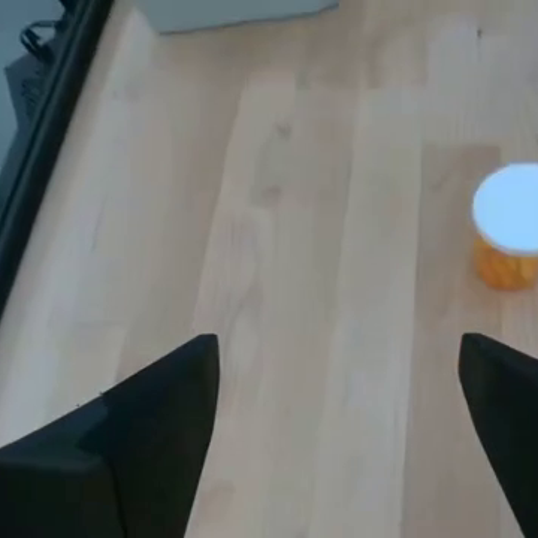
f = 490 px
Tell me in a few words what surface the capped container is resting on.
a light wooden tabletop
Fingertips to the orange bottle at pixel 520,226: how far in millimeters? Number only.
143
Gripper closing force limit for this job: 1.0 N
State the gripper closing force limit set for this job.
1.0 N
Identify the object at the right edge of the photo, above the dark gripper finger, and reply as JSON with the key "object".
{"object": "orange pill bottle with a white cap"}
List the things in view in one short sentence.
There is an orange bottle with a white lid, a wooden tabletop, two black gripper fingers, part of a grey box-like object and a black edge or rail.
